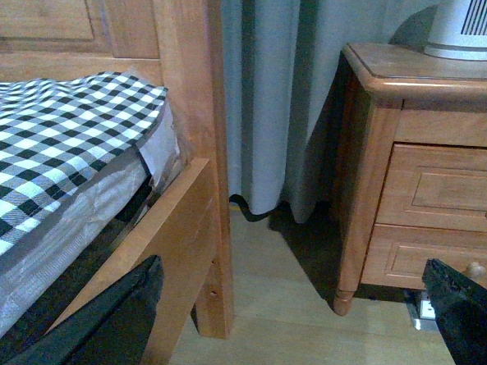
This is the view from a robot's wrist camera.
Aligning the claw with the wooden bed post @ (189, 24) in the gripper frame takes 0.086 m to the left and 0.059 m up.
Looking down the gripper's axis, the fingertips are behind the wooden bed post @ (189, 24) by 0.314 m.
